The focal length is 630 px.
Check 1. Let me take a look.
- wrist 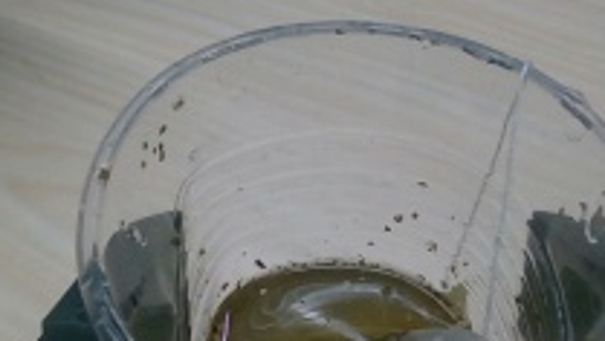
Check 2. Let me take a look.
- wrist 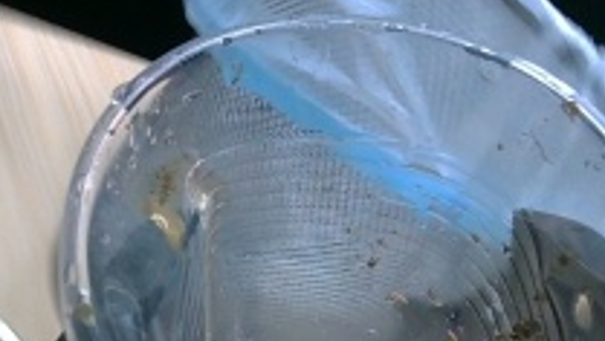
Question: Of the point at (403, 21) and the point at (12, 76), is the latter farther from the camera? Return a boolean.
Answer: true

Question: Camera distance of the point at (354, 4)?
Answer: 21.5 centimeters

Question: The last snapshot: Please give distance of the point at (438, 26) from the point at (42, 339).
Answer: 25.1 centimeters

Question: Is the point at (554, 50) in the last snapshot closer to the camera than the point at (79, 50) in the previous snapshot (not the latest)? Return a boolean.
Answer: true

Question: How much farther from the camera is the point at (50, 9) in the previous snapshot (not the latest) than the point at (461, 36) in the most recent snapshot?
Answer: 10.0 centimeters

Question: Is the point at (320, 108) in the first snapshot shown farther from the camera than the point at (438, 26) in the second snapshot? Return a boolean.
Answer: false

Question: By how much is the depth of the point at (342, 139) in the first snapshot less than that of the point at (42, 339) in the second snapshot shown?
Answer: 22.0 centimeters

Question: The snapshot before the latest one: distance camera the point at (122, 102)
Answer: 26.2 centimeters

